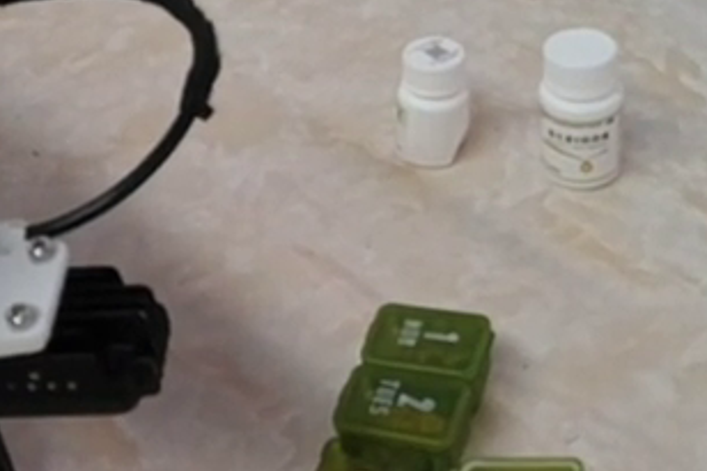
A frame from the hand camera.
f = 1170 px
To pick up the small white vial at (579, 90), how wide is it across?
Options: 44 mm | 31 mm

31 mm

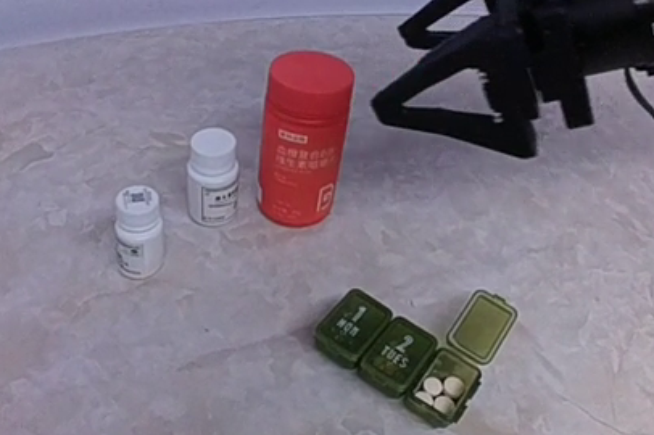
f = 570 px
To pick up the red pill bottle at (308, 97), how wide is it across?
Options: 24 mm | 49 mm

49 mm

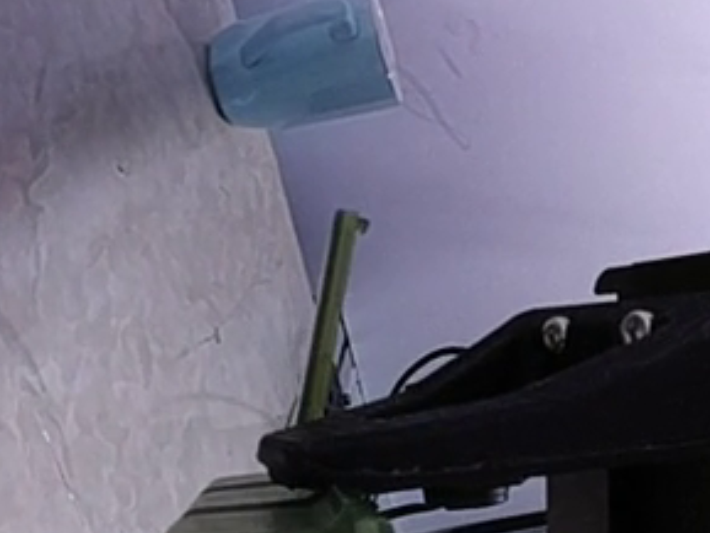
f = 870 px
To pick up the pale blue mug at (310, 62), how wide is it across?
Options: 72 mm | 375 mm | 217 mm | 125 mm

72 mm

